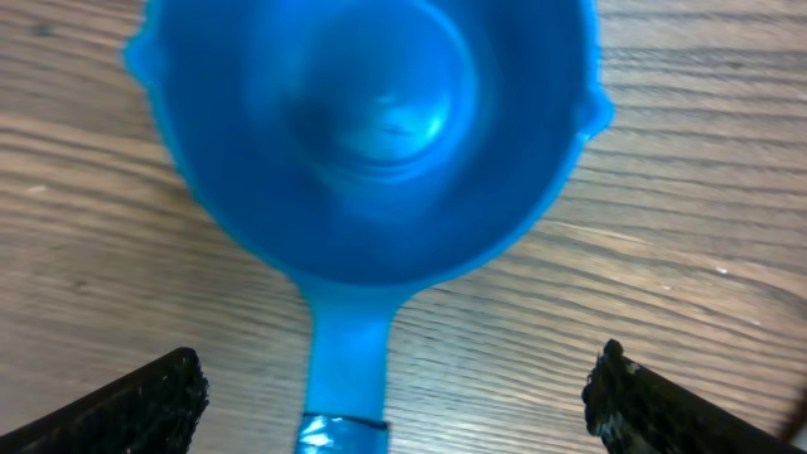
wrist-cam gripper alignment to the blue scoop	0.8cm left / 4.5cm up
lens-to-blue scoop distance	12.8cm
